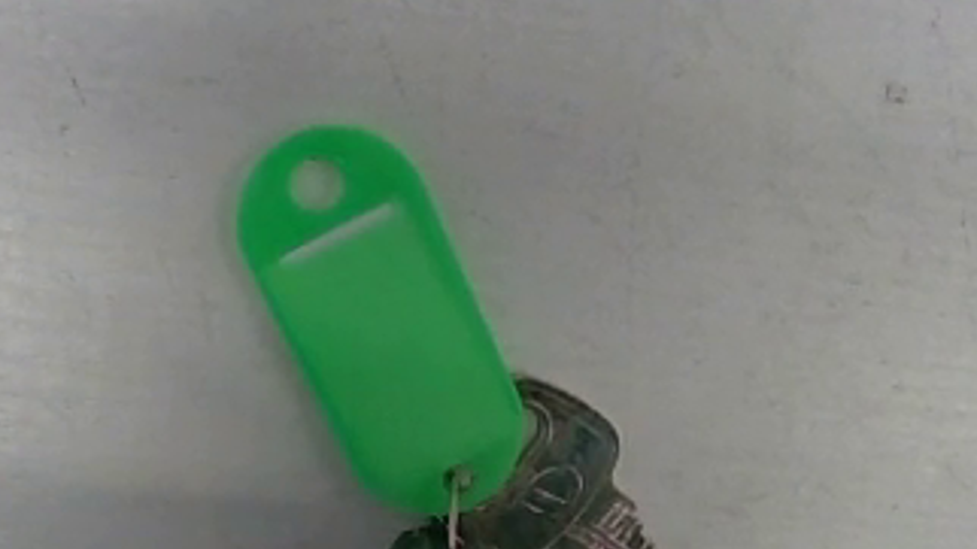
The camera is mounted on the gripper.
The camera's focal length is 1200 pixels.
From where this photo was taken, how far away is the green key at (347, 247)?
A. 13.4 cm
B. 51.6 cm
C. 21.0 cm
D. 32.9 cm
A. 13.4 cm
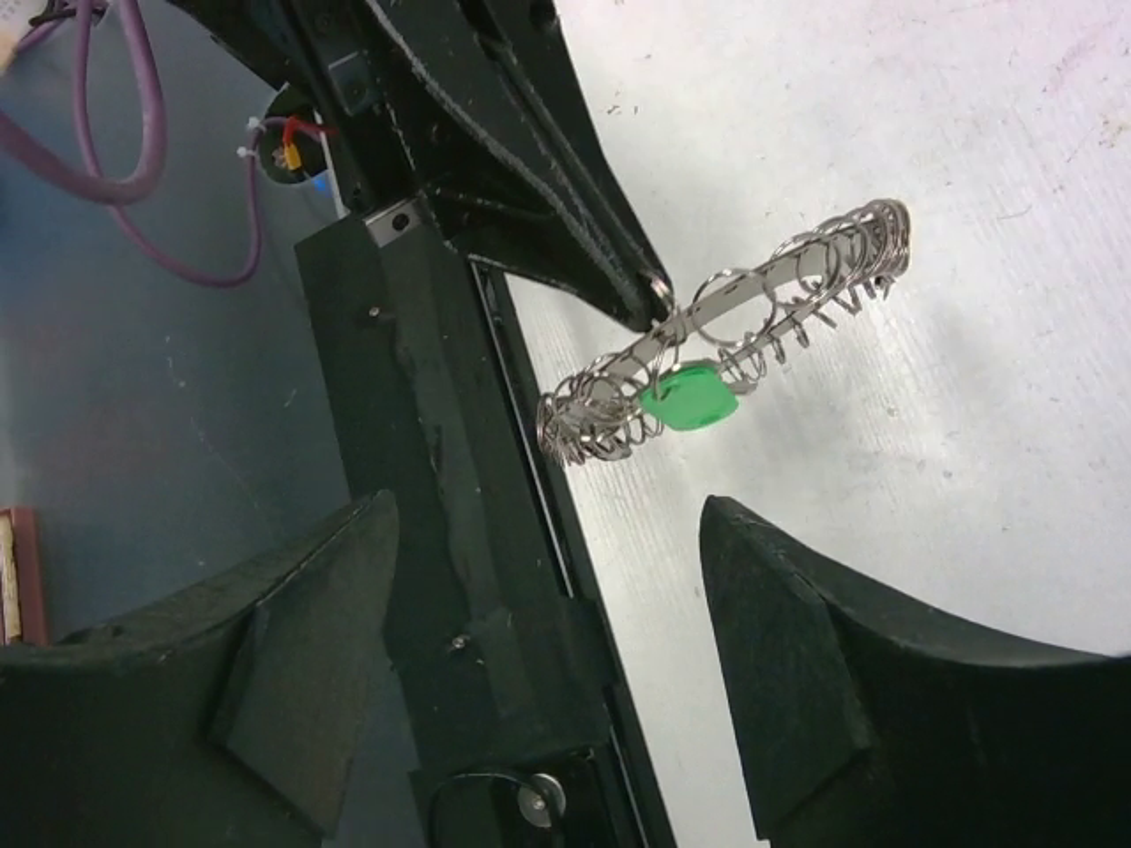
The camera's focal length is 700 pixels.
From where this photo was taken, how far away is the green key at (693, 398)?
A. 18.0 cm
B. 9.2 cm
A. 18.0 cm
